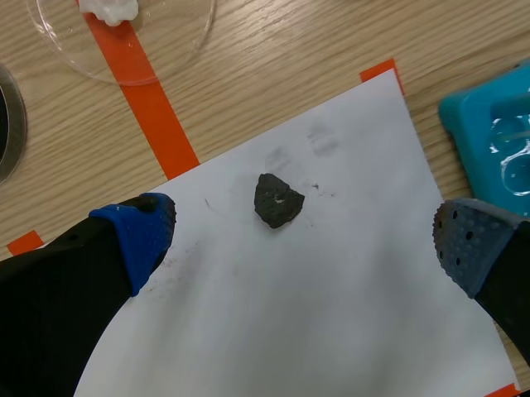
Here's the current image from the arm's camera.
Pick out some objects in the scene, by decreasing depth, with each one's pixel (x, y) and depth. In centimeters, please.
- white paper sheet: [353, 297]; 18.8 cm
- orange tape strip: [31, 241]; 18.0 cm
- orange tape strip: [382, 68]; 16.9 cm
- black round metal container: [13, 130]; 16.8 cm
- clear petri dish: [165, 36]; 16.5 cm
- orange tape strip: [120, 45]; 16.5 cm
- dark grey rock: [277, 204]; 16.2 cm
- blue plastic tray: [489, 123]; 16.0 cm

